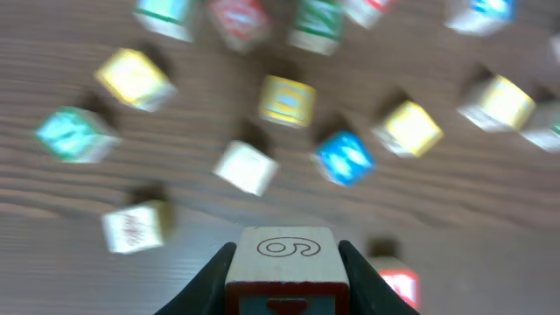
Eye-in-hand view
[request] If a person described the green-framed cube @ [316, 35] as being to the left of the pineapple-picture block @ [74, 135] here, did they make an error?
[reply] yes
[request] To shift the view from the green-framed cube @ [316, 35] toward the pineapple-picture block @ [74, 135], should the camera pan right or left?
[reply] left
